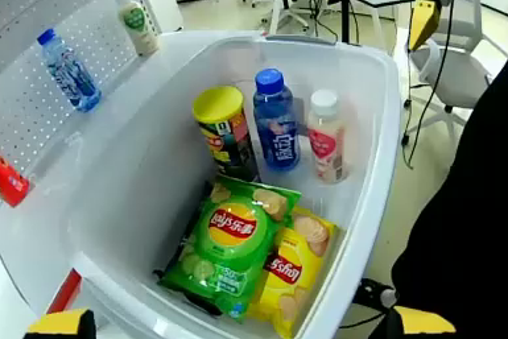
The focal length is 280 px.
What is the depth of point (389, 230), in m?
1.130
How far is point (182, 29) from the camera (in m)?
3.024
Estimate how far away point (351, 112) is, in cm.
40.4
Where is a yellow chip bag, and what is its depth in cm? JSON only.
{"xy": [294, 272], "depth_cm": 35.5}
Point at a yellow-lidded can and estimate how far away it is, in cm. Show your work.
Location: (223, 129)
Endpoints: (205, 137), (246, 129)
Apparent size = √((246 - 205)² + (137 - 129)²) = 42 px
True size ≈ 5.8 cm
Depth = focal length · true size / apparent size = 280 · 5.8 / 42 = 38.7 cm
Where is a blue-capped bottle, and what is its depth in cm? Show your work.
Location: (275, 120)
Endpoints: (255, 123), (295, 116)
Apparent size = √((295 - 255)² + (123 - 116)²) = 41 px
True size ≈ 6.3 cm
Depth = focal length · true size / apparent size = 280 · 6.3 / 41 = 43.0 cm
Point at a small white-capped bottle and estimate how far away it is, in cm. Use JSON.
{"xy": [325, 137], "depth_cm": 39.5}
